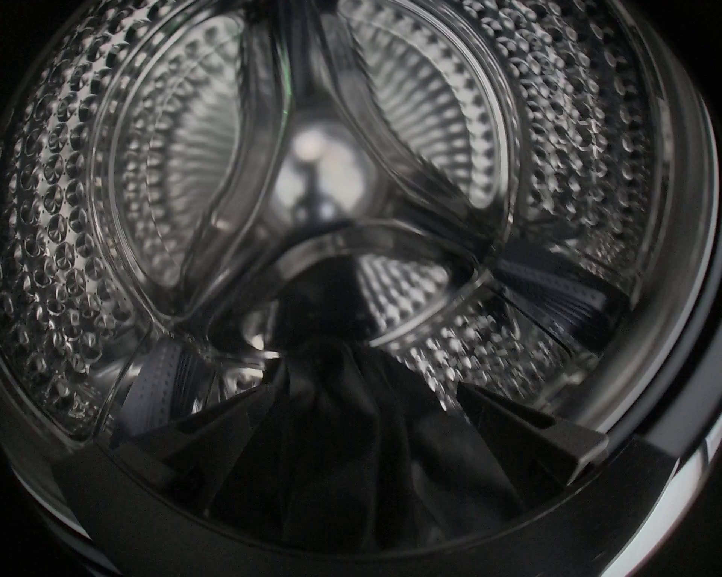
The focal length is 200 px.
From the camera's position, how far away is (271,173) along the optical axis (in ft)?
0.435

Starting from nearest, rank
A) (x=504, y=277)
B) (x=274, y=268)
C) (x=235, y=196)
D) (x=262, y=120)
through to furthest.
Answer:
(x=262, y=120), (x=235, y=196), (x=274, y=268), (x=504, y=277)

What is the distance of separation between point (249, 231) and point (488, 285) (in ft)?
1.007

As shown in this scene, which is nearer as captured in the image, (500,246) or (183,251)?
(183,251)

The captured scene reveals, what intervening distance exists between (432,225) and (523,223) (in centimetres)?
13.9

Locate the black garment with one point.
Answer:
(354,458)

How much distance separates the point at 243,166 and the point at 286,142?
3.9cm

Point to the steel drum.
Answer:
(189, 150)

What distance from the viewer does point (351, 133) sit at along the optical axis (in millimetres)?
132

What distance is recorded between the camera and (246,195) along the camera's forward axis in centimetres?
13.6

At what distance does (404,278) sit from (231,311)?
0.668 feet

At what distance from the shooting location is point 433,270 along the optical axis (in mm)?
250

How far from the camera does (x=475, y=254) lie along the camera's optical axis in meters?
0.248

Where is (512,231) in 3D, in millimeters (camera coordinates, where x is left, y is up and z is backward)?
(-213, 79, -225)

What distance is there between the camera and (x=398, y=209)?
183 millimetres

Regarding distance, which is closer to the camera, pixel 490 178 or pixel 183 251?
pixel 183 251

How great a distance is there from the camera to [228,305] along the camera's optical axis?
0.602ft

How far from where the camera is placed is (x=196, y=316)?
0.582 feet

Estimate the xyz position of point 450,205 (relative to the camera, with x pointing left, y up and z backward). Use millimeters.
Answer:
(-102, 93, -199)
